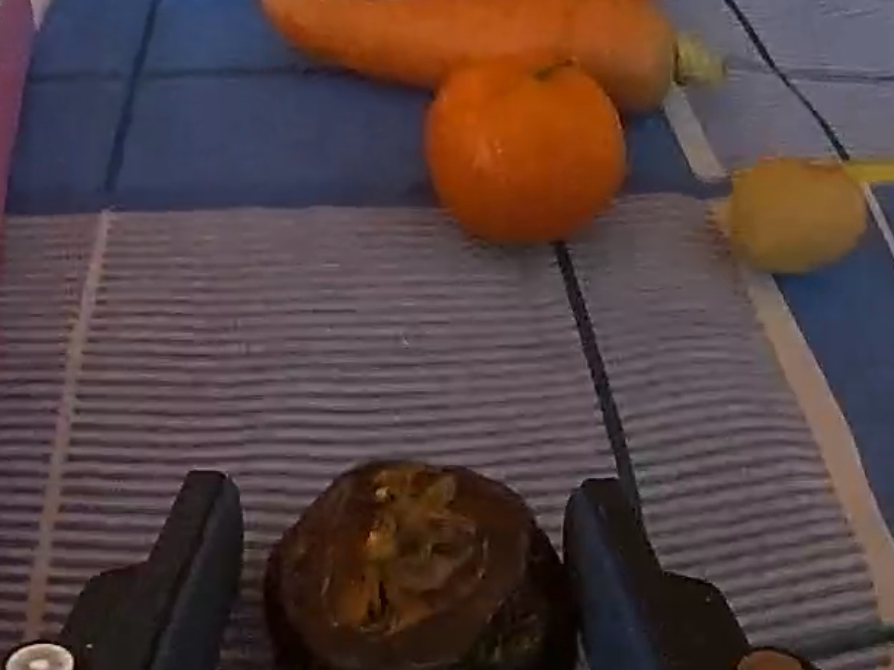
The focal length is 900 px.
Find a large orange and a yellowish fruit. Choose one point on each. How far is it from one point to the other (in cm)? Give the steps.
Large orange: at (528, 151), depth ≈ 16.3 cm
Yellowish fruit: at (794, 217), depth ≈ 16.6 cm
Difference in the image plane ≈ 5.6 cm
Depth difference = 16.6 - 16.3 = 0.3 cm
Straight-line distance = sqrt(difference in the image plane^2 + depth difference^2) = sqrt(5.6^2 + 0.3^2) = 5.6 cm
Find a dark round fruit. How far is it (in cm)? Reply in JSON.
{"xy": [422, 624], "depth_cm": 9.9}
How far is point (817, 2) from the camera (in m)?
0.26
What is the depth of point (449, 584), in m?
0.10
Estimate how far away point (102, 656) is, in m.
0.08
